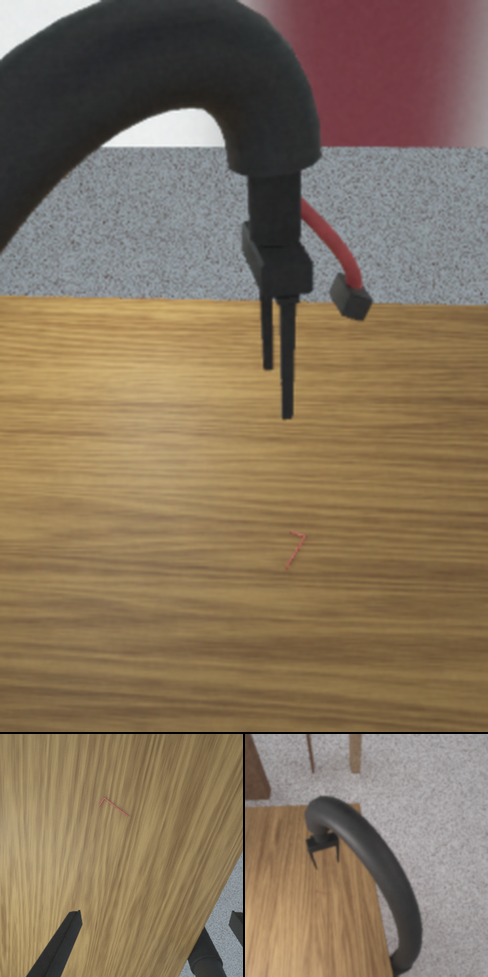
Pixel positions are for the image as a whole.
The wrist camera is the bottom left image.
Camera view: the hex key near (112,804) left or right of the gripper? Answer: left
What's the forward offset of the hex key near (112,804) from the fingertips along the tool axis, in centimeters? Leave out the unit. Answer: 27.0
